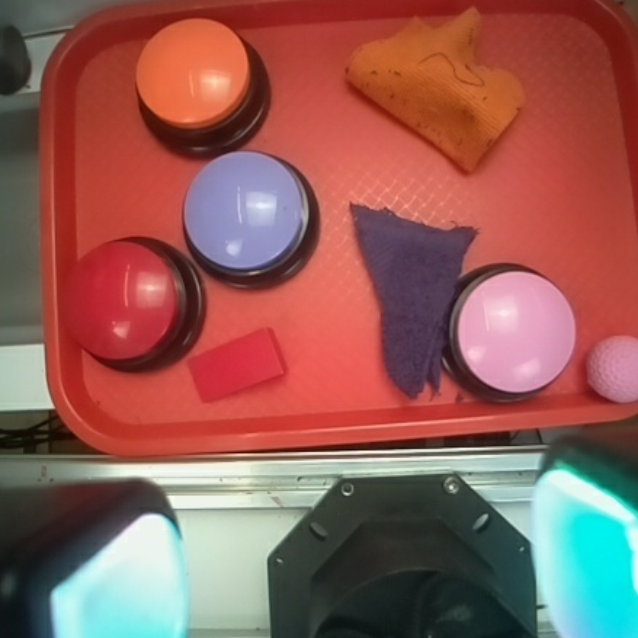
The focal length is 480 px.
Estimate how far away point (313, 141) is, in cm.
32.1
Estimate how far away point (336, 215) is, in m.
0.32
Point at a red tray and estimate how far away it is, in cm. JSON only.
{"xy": [602, 160], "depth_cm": 32.5}
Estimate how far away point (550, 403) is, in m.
0.31
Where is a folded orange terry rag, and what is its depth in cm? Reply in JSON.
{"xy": [441, 83], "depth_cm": 27.8}
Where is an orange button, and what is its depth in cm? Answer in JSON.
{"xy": [196, 74], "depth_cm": 28.6}
